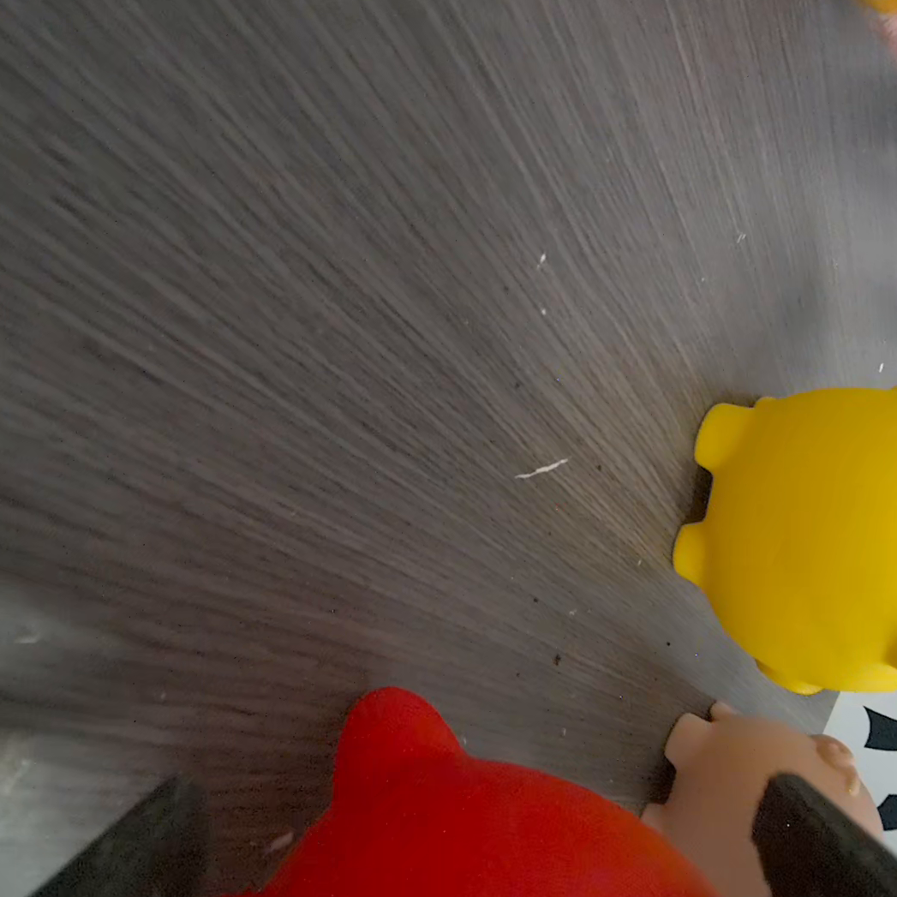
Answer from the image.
> Right or left: which way to slide the gripper toward the yellow piggy bank? Return JSON.
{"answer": "right"}
> By how much should the gripper move forward to bring its tips level with the yellow piggy bank, in millimeters? Return JSON.
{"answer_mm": 102}
